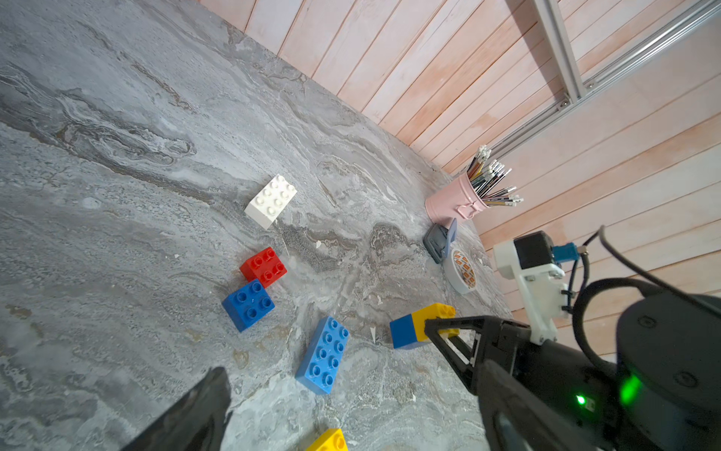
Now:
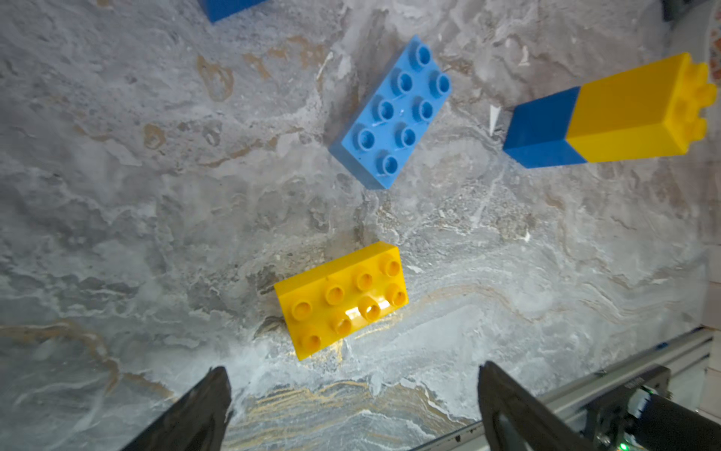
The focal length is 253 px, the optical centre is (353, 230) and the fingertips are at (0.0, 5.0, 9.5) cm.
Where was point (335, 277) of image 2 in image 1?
out of view
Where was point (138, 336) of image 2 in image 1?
out of view
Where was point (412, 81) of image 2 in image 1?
[332, 336]
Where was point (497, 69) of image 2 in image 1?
[368, 310]
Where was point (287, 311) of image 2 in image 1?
out of view
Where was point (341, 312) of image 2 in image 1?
out of view
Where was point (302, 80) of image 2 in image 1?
[280, 345]
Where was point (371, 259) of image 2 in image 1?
[327, 441]
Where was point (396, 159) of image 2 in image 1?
[332, 376]
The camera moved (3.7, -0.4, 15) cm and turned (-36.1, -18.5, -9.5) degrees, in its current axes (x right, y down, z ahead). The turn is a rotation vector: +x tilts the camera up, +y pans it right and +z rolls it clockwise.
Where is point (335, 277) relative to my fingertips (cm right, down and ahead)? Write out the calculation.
Match in image 1: out of view, so can't triangulate
Depth by eye: about 12.0 cm
Right of the camera = (x - centre x) * depth / focal length = (335 - 353) * 12.0 / 253 = -0.9 cm
Down from the camera = (y - centre y) * depth / focal length = (277 - 230) * 12.0 / 253 = 2.2 cm
From the fingertips = (right, down, depth) - fingertips = (-0.9, 2.2, 12.0) - (0.0, 5.0, 9.5) = (-0.9, -2.8, 2.5) cm
Would the fingertips close on that exact spot? no
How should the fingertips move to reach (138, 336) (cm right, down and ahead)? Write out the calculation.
Match in image 1: out of view, so can't triangulate
Depth by eye: about 10.6 cm
Right of the camera: about -9.1 cm
Down from the camera: about 4.2 cm
From the fingertips = (right, down, depth) - fingertips = (-9.1, 4.2, 10.6) - (0.0, 5.0, 9.5) = (-9.1, -0.8, 1.1) cm
Would the fingertips close on that exact spot? no
